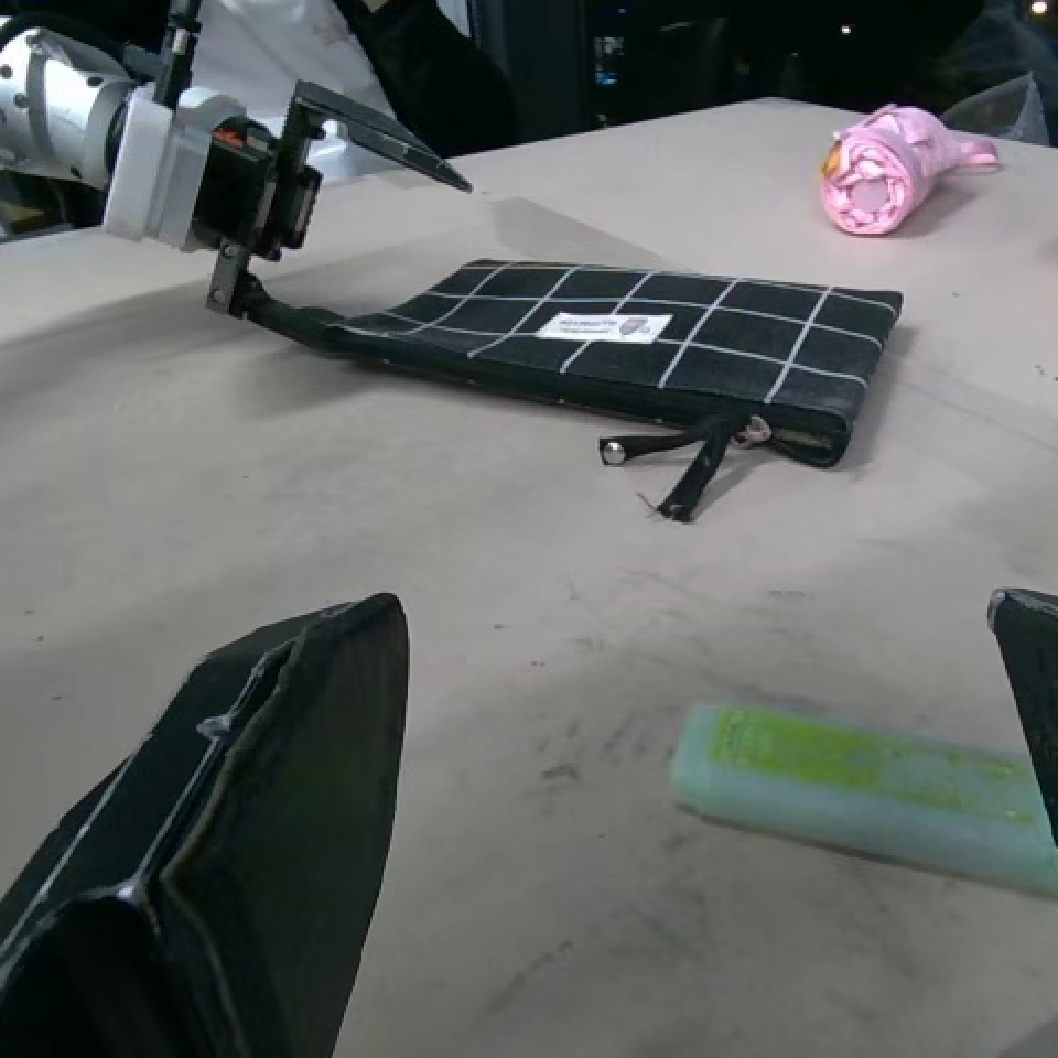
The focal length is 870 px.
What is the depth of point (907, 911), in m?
0.162
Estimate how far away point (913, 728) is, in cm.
19.9
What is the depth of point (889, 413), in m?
0.318
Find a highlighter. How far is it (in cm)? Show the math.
Location: (876, 794)
Endpoints: (868, 855), (896, 732)
Size in the image = sqrt((896 - 868)**2 + (855 - 732)**2) = 126 px
Actual size ~ 2.6 cm
Distance from the camera = focal length * actual size / size in the image = 870 * 2.6 / 126 = 18.0 cm
